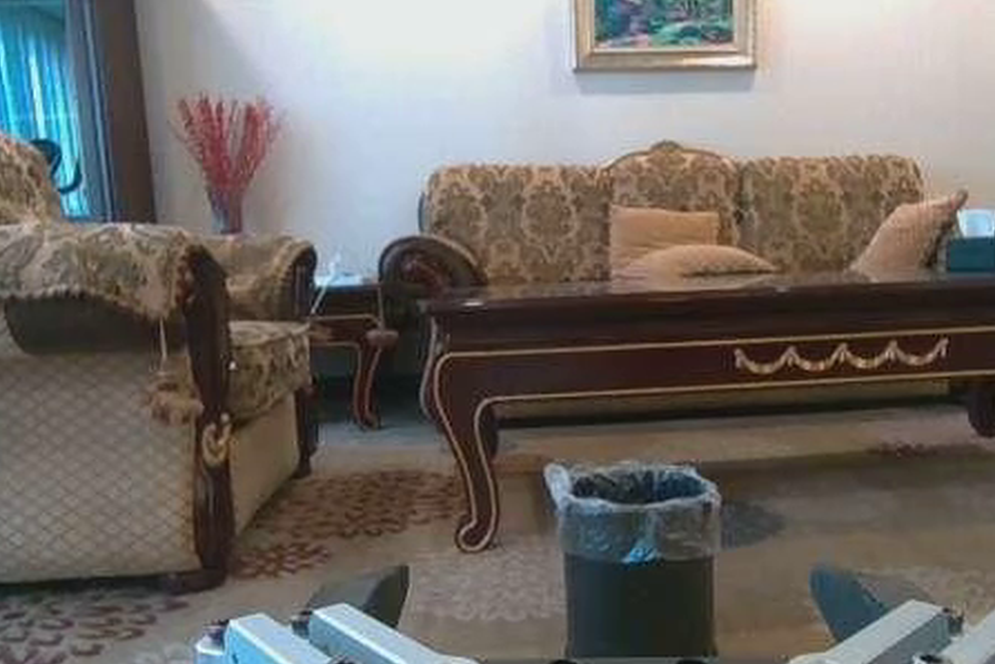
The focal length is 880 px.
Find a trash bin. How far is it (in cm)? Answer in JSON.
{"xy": [635, 547], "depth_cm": 116.6}
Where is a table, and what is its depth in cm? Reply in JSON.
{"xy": [826, 315], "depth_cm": 180.1}
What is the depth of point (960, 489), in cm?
211.3
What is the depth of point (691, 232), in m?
3.514
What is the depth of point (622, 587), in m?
1.185
